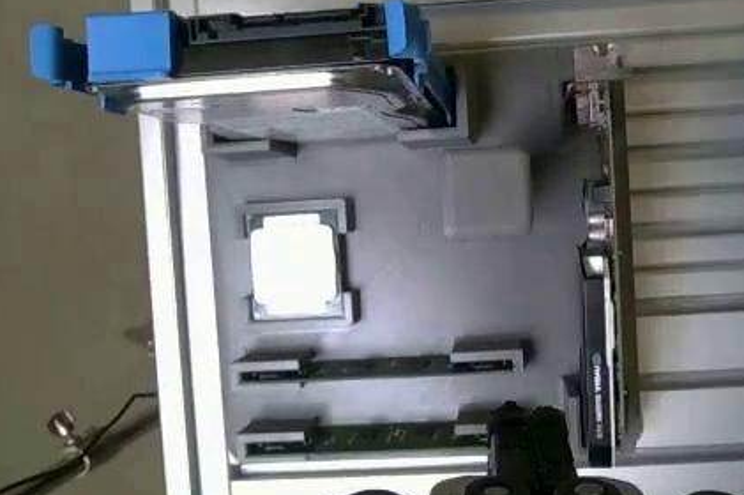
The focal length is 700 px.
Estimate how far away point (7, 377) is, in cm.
128.6
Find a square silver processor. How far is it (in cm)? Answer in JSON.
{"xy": [299, 287], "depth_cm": 34.7}
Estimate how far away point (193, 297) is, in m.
0.376
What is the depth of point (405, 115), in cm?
28.4
